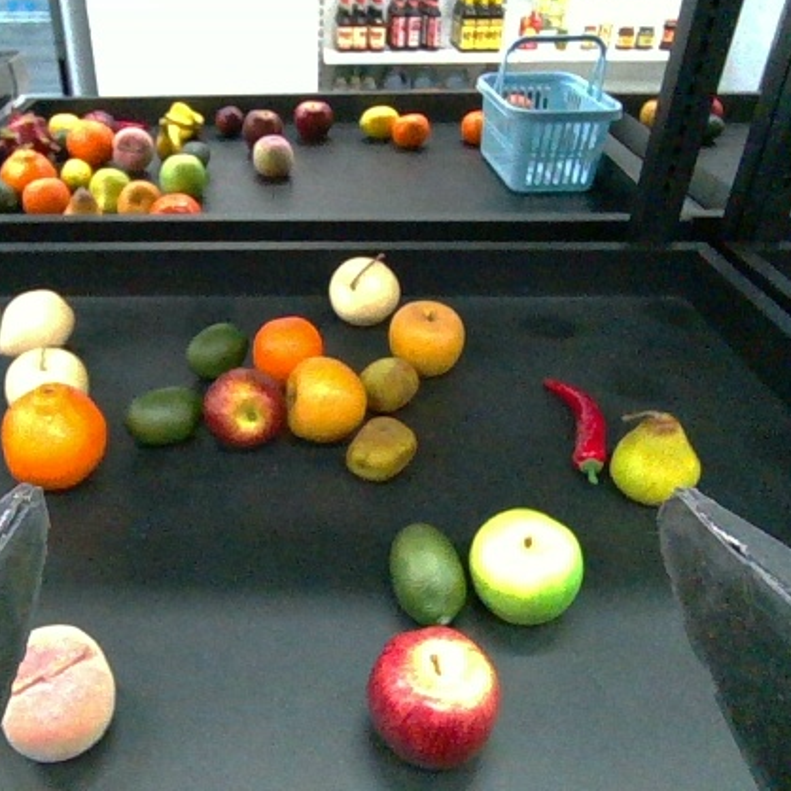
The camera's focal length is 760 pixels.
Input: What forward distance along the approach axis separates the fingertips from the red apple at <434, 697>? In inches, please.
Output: 8.3 in.
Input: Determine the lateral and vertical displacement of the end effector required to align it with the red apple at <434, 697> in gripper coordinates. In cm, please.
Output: 8.1 cm right, 34.2 cm down.
